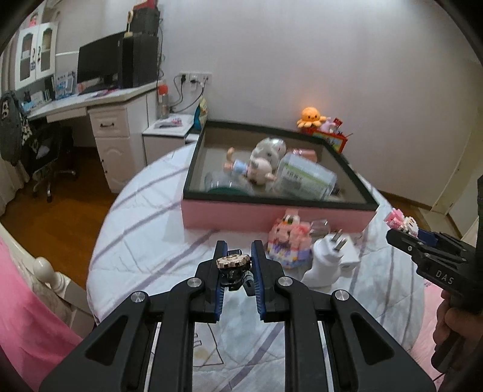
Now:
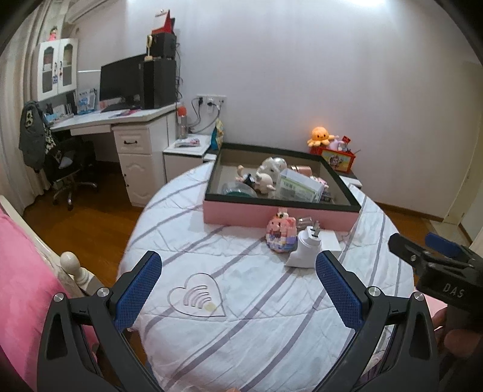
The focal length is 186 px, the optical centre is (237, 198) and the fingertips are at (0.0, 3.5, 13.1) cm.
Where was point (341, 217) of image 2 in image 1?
[356, 218]
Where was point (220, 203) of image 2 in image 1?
[205, 203]
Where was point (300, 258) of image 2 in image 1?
[315, 278]
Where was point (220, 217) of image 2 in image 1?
[206, 221]
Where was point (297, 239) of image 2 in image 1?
[312, 253]
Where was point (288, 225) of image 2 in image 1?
[300, 235]
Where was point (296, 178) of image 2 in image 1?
[302, 167]
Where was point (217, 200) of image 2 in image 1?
[201, 199]
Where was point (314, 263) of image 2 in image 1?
[331, 282]
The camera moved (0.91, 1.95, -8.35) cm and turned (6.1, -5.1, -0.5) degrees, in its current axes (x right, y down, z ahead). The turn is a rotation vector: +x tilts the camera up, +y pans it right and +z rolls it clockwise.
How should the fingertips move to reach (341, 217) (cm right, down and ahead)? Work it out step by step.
In image 1: (356, 218)
Lens distortion: too large to triangulate
Estimated depth ≈ 29.4 cm
Right of the camera ≈ 18.6 cm
Down from the camera ≈ 3.5 cm
Offset = (right, down, depth) - fingertips = (18.6, 3.5, 29.4) - (0.0, 3.5, 13.1) = (18.6, 0.0, 16.3) cm
Would closing now pinch that exact spot? no
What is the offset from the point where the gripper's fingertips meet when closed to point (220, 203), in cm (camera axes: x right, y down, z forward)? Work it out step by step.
In image 1: (205, 203)
Lens distortion: small
With the camera's turn undone = (205, 203) rotated by (-6.1, 5.1, 0.5) degrees = (222, 223)
Disparity in y = 223 - 203 = 20 px
Pixels from centre = 223 - 198 = 25 px
Depth = (focal length × move down - pixels from centre × move ahead) / disparity = (186 × 1.95 - 25 × (-8.35)) / 20 = (362.7 - (-208.75)) / 20 = 571.45 / 20 = 28.6 cm
Right of the camera = (x - centre x) × depth / focal length = (220 - 237) × 28.6 / 186 = -2.6 cm
Down from the camera = (y - centre y) × depth / focal length = (203 - 198) × 28.6 / 186 = 0.8 cm
Offset = (right, down, depth) - fingertips = (-2.6, 0.8, 28.6) - (0.0, 3.5, 13.1) = (-2.6, -2.7, 15.5) cm
Would closing now pinch that exact spot? no
